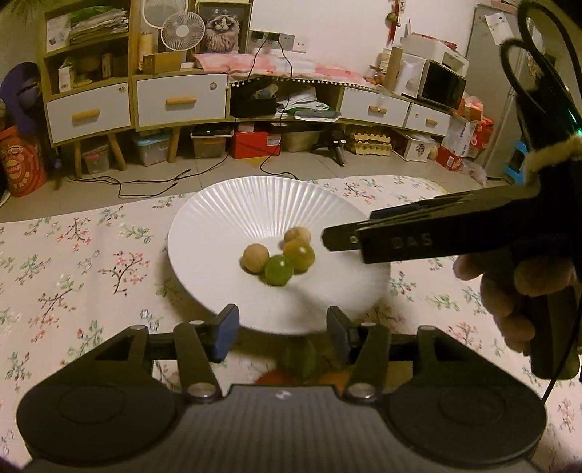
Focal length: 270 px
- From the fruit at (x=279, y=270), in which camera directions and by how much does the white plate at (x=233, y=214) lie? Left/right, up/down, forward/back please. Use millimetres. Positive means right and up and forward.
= [-51, 57, 49]
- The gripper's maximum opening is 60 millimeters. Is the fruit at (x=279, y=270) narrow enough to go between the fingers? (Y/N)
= Y
